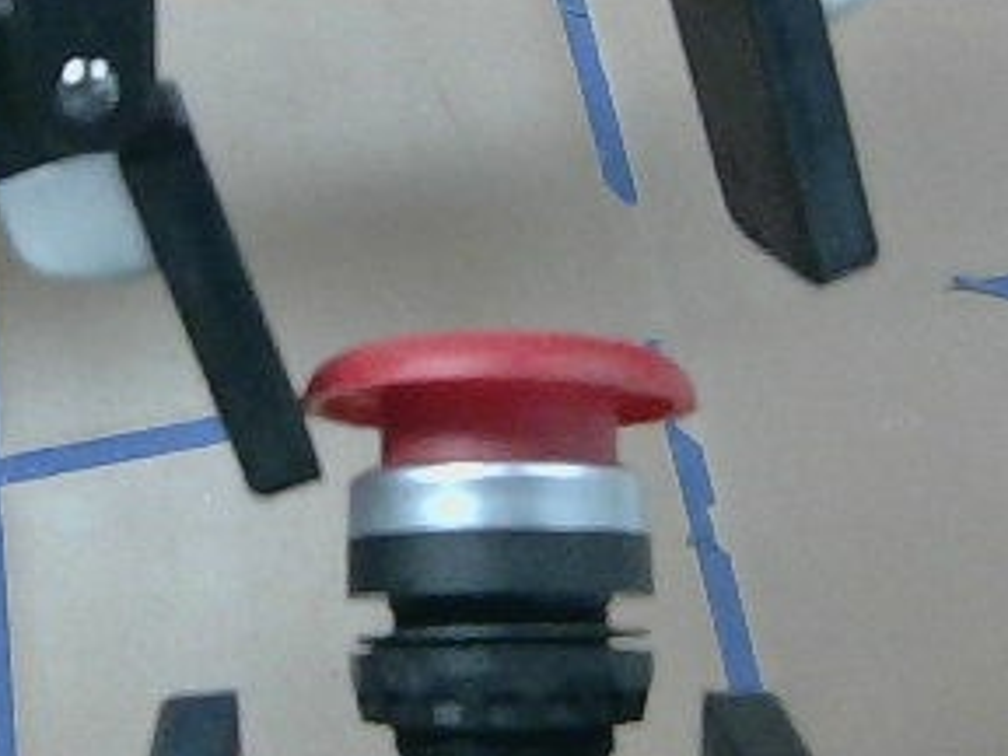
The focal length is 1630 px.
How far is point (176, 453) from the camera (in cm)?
56.5
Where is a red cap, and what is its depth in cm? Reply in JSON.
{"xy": [502, 390], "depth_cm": 15.4}
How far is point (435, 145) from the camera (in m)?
0.600
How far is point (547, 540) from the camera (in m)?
0.147
